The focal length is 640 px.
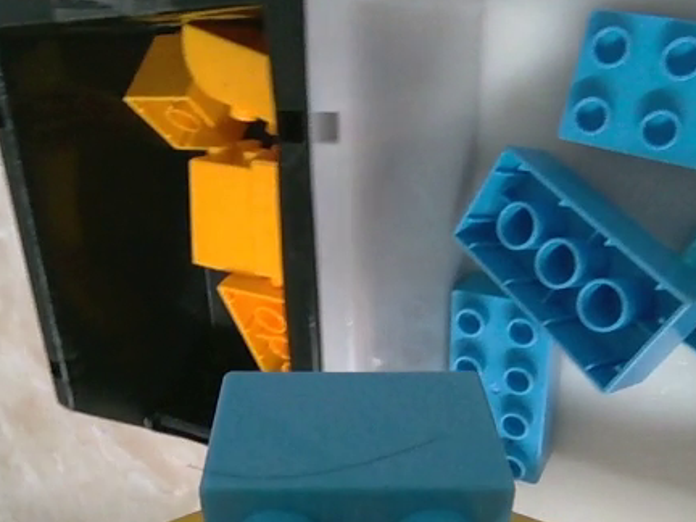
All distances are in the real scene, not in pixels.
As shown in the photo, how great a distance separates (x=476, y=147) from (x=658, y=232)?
5.9 centimetres

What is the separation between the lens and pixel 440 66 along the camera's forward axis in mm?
168

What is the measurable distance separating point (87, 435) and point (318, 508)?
364 mm

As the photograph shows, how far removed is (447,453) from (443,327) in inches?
5.17

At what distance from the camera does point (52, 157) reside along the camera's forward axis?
0.687 ft

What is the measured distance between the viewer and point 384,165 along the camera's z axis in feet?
0.492

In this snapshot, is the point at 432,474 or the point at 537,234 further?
the point at 537,234

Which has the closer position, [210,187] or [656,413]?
[656,413]

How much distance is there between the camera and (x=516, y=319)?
0.185 meters

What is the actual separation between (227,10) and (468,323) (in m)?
0.112

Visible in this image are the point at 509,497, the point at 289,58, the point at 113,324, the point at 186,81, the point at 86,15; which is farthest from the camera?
the point at 113,324

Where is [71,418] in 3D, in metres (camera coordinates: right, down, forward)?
(-0.173, 0.099, 0.387)

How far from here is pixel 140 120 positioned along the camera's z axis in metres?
0.242

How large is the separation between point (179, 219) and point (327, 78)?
14.8 centimetres

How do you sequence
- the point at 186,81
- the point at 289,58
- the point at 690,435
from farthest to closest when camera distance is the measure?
the point at 186,81, the point at 690,435, the point at 289,58

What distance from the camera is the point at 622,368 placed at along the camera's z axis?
153 millimetres

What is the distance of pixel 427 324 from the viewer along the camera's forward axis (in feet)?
0.617

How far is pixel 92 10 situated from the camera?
0.162 metres

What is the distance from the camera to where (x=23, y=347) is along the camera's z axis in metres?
0.390

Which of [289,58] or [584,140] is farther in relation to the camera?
[584,140]

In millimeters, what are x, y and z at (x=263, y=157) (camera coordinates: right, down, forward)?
(-28, -34, 208)

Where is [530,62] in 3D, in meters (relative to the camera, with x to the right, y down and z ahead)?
(0.053, -0.057, 0.187)

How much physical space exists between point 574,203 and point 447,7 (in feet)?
0.190
